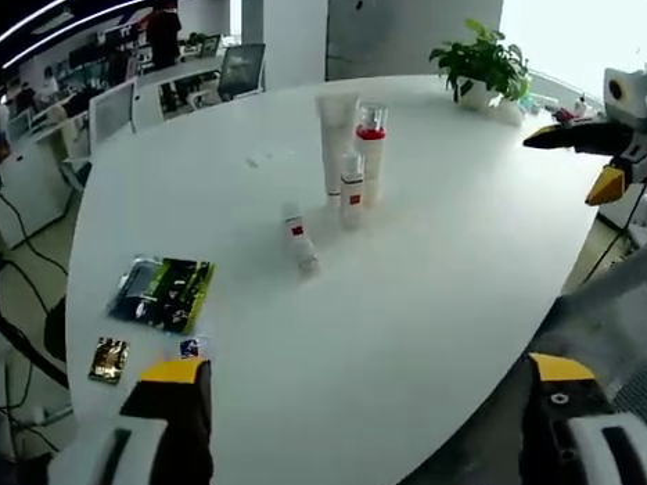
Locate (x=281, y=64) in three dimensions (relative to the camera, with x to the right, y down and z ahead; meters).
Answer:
(-0.484, -1.781, 2.559)

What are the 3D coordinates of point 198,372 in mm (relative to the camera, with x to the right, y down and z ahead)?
(-50, 50, 100)

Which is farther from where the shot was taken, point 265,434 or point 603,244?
point 603,244

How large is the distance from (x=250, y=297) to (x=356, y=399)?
0.179 metres

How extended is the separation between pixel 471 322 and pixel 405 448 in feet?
0.563

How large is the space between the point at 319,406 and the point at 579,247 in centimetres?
50.8

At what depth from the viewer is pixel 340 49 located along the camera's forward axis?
3.242 metres

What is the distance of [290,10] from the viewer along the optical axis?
218.3 cm

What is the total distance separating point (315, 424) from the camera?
0.795 ft

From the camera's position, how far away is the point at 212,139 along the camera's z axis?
2.407 ft

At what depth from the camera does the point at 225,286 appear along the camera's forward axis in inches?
14.64

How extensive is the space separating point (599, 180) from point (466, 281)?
0.225m

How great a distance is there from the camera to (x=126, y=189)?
574 mm

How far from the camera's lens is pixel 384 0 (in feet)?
7.770

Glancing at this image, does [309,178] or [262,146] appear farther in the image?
[262,146]

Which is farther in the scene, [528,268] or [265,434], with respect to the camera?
[528,268]

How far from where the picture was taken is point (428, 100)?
3.277 ft

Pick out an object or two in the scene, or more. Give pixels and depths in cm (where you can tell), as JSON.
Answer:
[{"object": "round white table", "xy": [419, 284], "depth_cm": 36.0}, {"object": "small white tube", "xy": [297, 239], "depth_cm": 39.1}, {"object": "grey mesh chair", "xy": [625, 326]}, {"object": "tall white tube", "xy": [334, 143], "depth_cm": 39.7}, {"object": "potted plant", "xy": [482, 60], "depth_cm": 78.2}, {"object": "green packet", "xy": [162, 294], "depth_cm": 35.7}]
